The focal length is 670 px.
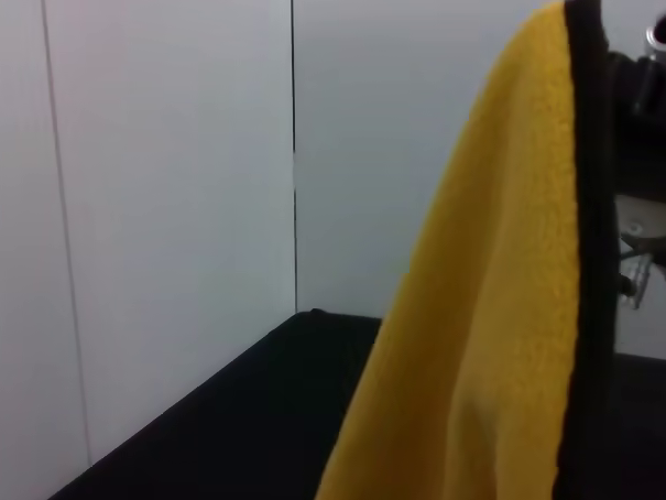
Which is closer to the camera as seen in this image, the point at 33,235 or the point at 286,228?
the point at 33,235

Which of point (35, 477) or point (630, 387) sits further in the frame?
point (630, 387)

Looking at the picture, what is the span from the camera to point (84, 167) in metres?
0.53

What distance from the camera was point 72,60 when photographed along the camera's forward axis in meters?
0.51

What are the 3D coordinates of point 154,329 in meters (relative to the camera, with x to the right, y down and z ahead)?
(-0.164, 0.074, 0.618)

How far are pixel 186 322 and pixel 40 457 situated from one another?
195 millimetres

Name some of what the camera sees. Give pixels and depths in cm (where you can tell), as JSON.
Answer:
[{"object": "tablecloth", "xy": [263, 399], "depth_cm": 65.5}, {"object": "white wall", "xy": [152, 188], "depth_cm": 60.4}, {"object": "towel", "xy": [482, 356]}]

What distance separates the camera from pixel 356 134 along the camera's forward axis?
82.8 cm

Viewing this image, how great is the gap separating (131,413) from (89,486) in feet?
0.28

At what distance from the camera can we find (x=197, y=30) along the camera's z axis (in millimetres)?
650

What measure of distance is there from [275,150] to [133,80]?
0.849ft

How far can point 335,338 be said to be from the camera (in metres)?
0.80

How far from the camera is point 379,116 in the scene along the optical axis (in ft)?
2.68

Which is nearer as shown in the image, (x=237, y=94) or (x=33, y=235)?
(x=33, y=235)

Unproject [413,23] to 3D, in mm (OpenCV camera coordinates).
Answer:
(93, -263, 786)

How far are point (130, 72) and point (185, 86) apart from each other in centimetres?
7.8

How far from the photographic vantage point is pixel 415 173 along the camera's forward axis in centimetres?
82.2

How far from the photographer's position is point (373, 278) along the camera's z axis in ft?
2.82
